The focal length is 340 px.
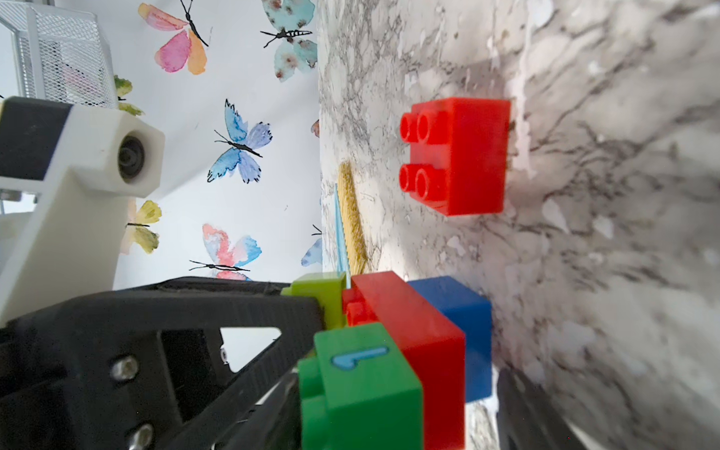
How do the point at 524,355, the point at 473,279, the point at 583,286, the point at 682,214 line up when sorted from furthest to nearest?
the point at 473,279
the point at 524,355
the point at 583,286
the point at 682,214

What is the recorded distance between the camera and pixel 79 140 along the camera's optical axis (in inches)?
4.94

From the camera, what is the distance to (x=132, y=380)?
0.110 metres

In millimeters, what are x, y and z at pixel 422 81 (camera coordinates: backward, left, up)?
(-151, -30, 62)

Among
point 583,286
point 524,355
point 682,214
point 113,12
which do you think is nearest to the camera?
point 682,214

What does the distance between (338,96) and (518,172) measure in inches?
12.68

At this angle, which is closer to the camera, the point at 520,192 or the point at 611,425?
the point at 611,425

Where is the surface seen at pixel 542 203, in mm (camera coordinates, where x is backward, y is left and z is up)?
(-83, -48, 5)

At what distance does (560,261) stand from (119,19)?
2.354ft

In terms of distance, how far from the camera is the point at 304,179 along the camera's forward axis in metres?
0.677

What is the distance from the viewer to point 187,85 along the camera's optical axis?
0.603 m

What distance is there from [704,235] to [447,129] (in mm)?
60

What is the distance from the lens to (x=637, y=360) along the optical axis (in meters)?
0.062

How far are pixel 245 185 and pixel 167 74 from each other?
0.211 m

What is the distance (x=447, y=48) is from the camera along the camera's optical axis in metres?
0.125

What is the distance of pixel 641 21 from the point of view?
0.055 metres

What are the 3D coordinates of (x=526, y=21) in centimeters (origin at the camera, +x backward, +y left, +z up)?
(-8.3, -4.5, 5.1)

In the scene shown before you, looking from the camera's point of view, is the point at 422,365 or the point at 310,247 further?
the point at 310,247

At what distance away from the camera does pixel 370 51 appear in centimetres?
23.4

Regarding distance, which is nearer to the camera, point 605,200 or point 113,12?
point 605,200

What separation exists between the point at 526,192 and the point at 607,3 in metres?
0.044

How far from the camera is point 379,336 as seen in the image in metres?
0.089

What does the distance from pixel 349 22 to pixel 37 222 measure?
266 mm
